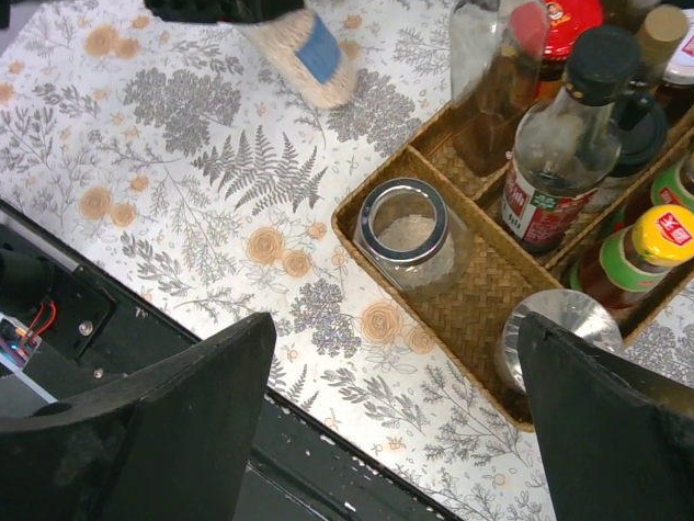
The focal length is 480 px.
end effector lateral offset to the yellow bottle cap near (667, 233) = right 14.5cm
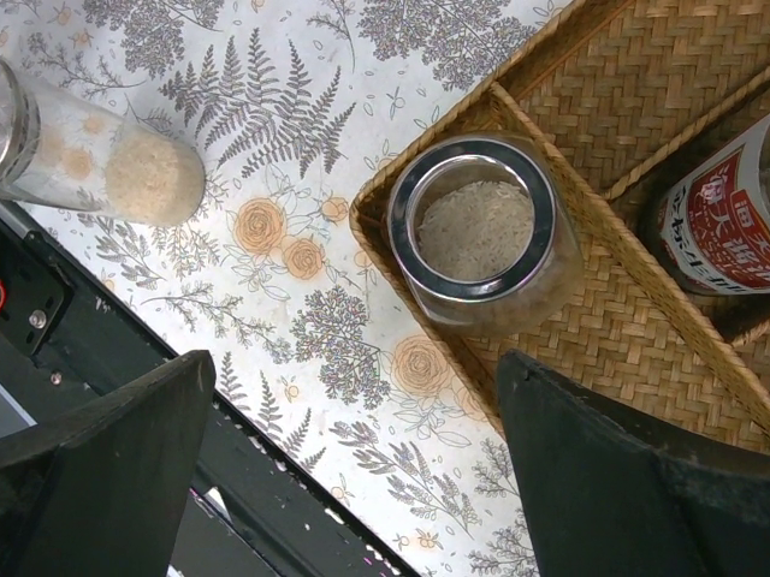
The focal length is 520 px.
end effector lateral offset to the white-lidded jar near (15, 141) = left 15.5cm
